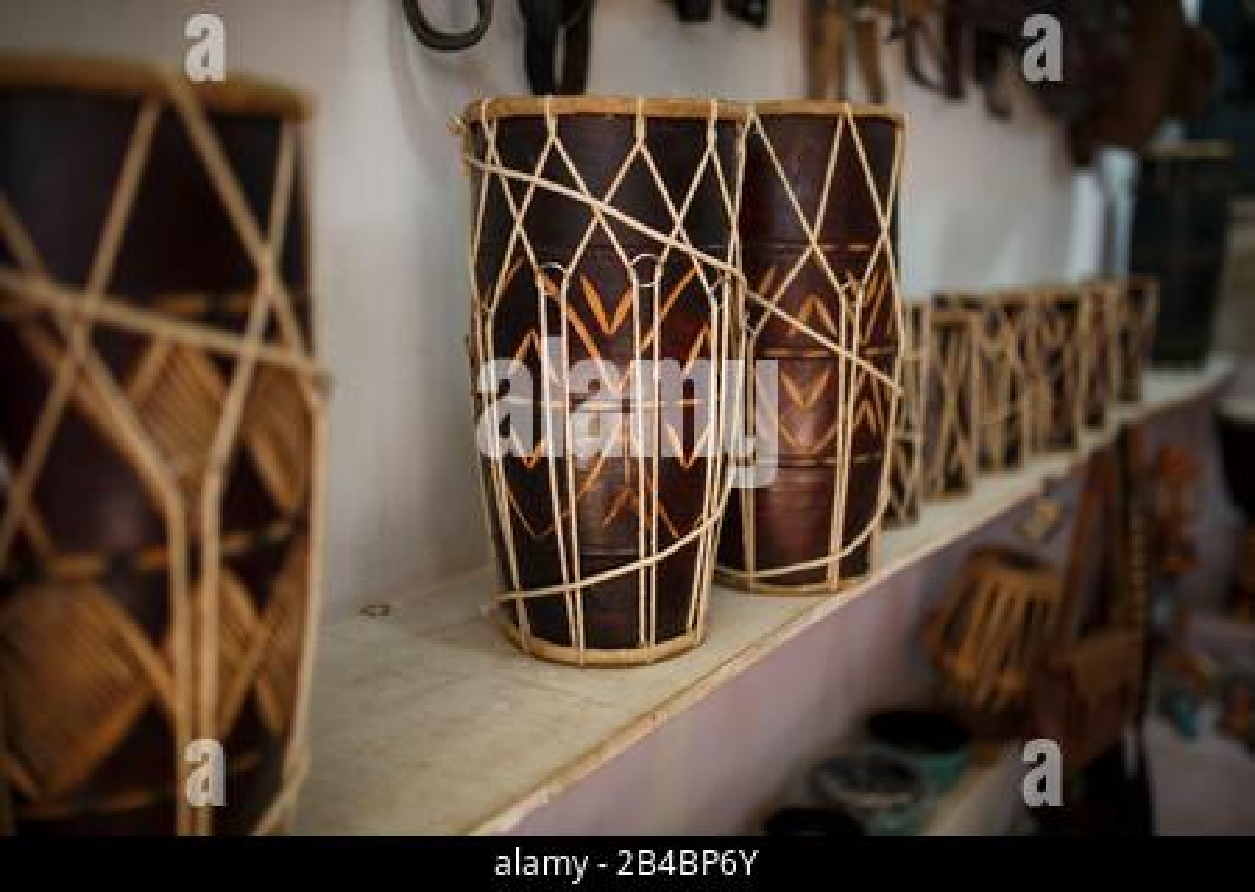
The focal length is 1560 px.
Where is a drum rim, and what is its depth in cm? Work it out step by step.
Position in the image: (601, 107)
Edges: (467, 107), (746, 107)
Size in pixels = 746 - 467 = 279 px
True size ≈ 17.5 cm
Distance from the camera = focal length × true size / size in pixels = 1560 × 17.5 / 279 = 97.8 cm
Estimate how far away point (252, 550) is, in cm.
77.8
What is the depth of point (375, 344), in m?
1.14
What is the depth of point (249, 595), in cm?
78.2
